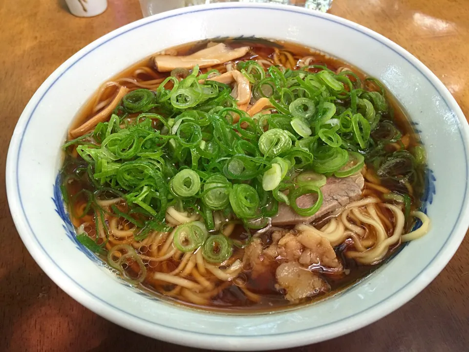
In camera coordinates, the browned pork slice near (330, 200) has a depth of 213 mm.
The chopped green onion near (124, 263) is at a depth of 198 mm.
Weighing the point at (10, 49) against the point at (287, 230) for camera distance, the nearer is the point at (287, 230).
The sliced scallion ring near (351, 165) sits 218 mm from the camera.
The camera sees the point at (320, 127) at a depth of 215 mm.
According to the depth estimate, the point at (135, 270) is 198 mm from the camera.
